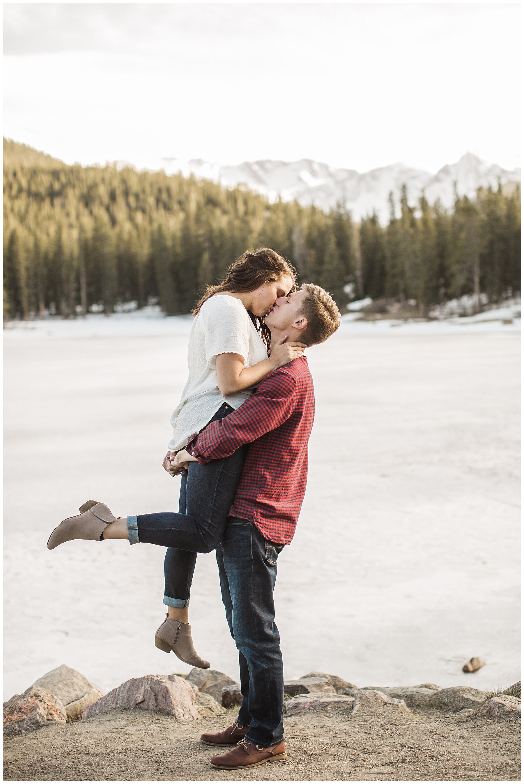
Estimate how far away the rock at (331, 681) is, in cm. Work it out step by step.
Edges: (308, 673), (357, 689)
Real size: about 29.1 cm
Size in pixels = sqrt((357 - 308)^2 + (689 - 673)^2) = 52 px
Focal length: about 670 px
Distance = focal length * real size / size in pixels = 670 * 29.1 / 52 = 374.9 cm
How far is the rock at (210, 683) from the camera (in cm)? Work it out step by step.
Edges: (185, 678), (221, 699)
Real size: about 24.3 cm
Size in pixels = sqrt((221 - 185)^2 + (699 - 678)^2) = 42 px
Distance = focal length * real size / size in pixels = 670 * 24.3 / 42 = 387.6 cm
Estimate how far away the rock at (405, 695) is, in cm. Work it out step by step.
Edges: (360, 690), (435, 689)
Real size: about 39.3 cm
Size in pixels = sqrt((435 - 360)^2 + (690 - 689)^2) = 75 px
Distance = focal length * real size / size in pixels = 670 * 39.3 / 75 = 351.1 cm
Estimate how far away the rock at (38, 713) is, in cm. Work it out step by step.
Edges: (3, 727), (65, 711)
Real size: about 31.5 cm
Size in pixels = sqrt((65 - 3)^2 + (727 - 711)^2) = 64 px
Distance = focal length * real size / size in pixels = 670 * 31.5 / 64 = 329.8 cm
